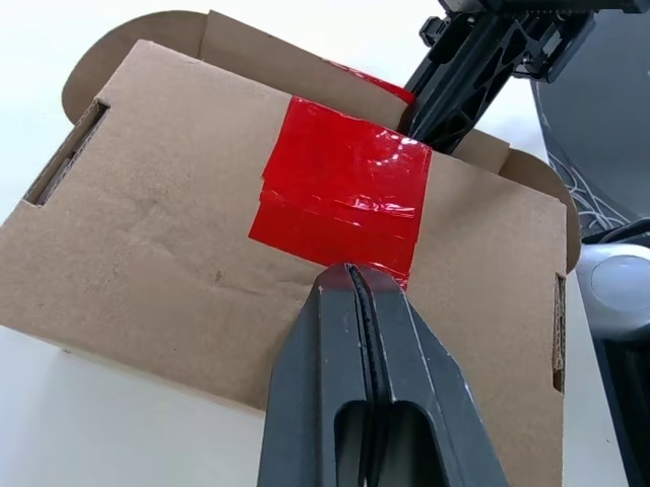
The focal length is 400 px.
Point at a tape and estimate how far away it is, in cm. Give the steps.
Position in the image: (339, 188)
Endpoints: (266, 166), (421, 218)
Span in pixels = sqrt((421 - 266)^2 + (218 - 166)^2) = 163 px
True span: about 4.8 cm
Depth = focal length * true span / span in pixels = 400 * 4.8 / 163 = 11.8 cm
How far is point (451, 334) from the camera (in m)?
0.105
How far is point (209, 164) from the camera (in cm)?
11.0
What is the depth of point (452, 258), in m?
0.114
